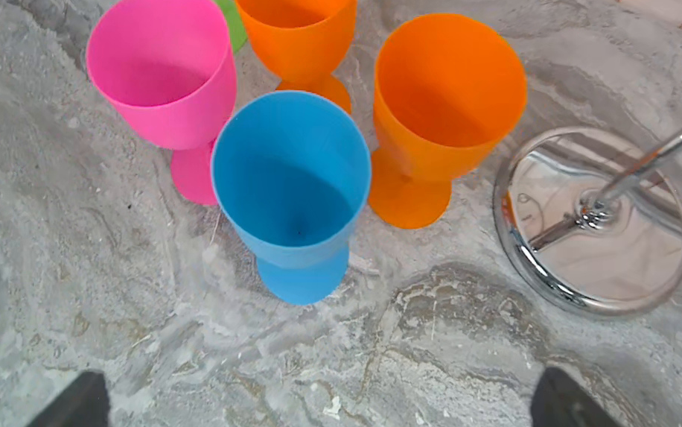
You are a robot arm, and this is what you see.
**Question:** Measure how far the surface at [179, 388] and the surface at [464, 361] are from each other. Answer in cm.
**Answer:** 20.8

**Question:** What depth does the camera see the surface at [155, 247] at in cm?
**Answer:** 41.4

**Question:** Determine whether the surface at [464, 361] is located at a distance greater than 20 cm from the camera.
**Answer:** Yes.

**Question:** Along the viewing direction, how far away is the surface at [604, 346] in cm?
**Answer:** 40.4

**Question:** Work out how far the surface at [623, 151] is from the camera's viewpoint. Answer in cm.
**Answer:** 42.5

**Question:** what depth is the surface at [179, 388] at
Answer in cm.
**Answer:** 38.7

**Question:** Estimate the camera's range to the surface at [637, 127]. Answer in cm.
**Answer:** 45.6

**Question:** How far back from the lens is the surface at [30, 217] in cm?
**Answer:** 41.9

